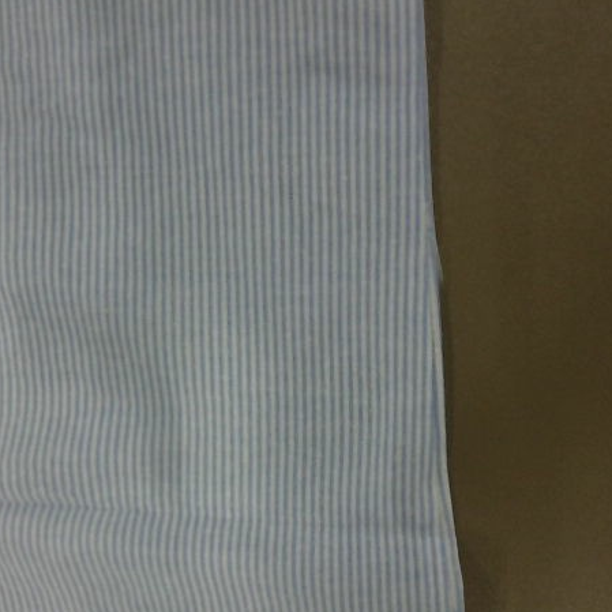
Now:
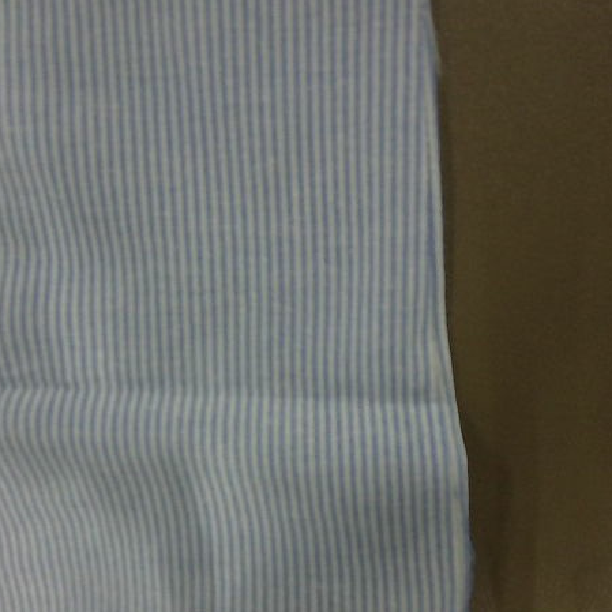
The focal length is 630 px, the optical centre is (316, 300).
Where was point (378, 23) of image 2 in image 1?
[393, 239]
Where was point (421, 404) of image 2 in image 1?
[427, 536]
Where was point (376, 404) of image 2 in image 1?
[389, 534]
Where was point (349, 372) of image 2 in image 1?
[367, 508]
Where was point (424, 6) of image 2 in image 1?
[430, 227]
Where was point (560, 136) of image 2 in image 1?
[539, 327]
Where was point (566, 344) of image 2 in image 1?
[546, 491]
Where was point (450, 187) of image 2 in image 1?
[450, 363]
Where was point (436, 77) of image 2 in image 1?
[439, 278]
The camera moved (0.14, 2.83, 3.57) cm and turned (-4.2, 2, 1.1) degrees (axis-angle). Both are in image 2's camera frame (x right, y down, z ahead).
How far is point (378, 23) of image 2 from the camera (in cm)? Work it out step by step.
Same point in image 1: (393, 239)
Lens distortion: small
With the camera's turn undone = (393, 239) rotated by (4.2, -2, -1.1) degrees = (370, 191)
Parallax in y = 191 - 23 = 168 px
Pixels from centre = 191 - 300 = -109 px
Depth = (focal length * move down - pixels from centre * move ahead) / parallax = (630 * 2.83 - (-109) * 3.57) / 168 = (1782.9 - (-389.13)) / 168 = 2172.03 / 168 = 12.9 cm
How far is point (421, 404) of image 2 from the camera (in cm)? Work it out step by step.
Same point in image 1: (427, 536)
Lens distortion: small
With the camera's turn undone = (427, 536) rotated by (4.2, -2, -1.1) degrees = (406, 482)
Parallax in y = 482 - 404 = 78 px
Pixels from centre = 482 - 300 = 182 px
Depth = (focal length * move down - pixels from centre * move ahead) / parallax = (630 * 2.83 - 182 * 3.57) / 78 = (1782.9 - 649.74) / 78 = 1133.16 / 78 = 14.5 cm
